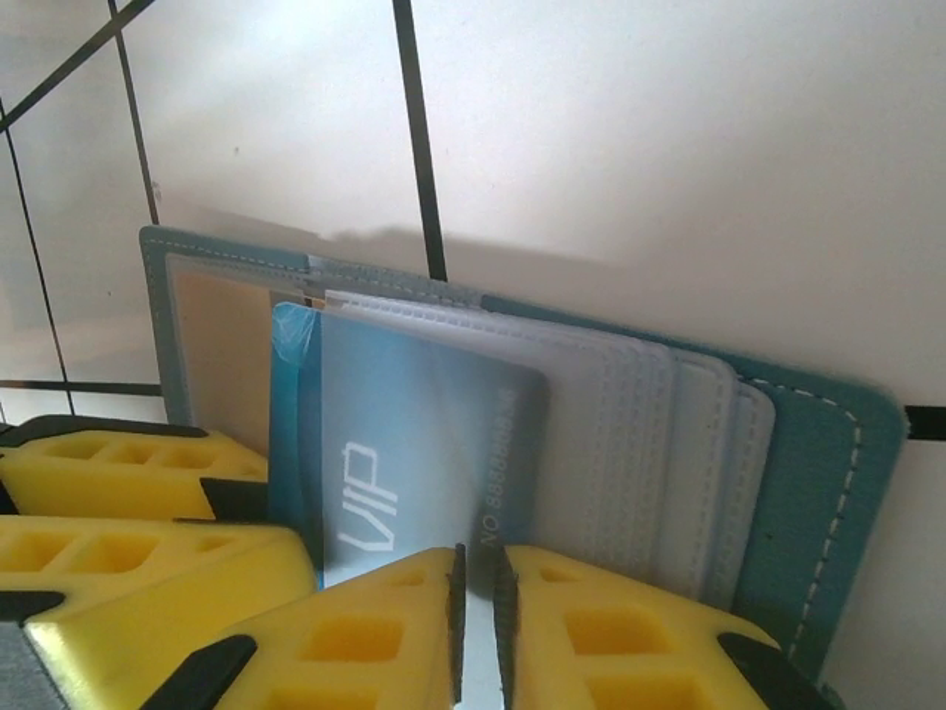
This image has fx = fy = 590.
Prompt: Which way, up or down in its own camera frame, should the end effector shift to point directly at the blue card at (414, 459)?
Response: Up

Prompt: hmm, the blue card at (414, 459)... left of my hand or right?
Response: Left

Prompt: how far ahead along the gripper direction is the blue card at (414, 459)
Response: 1.0 cm

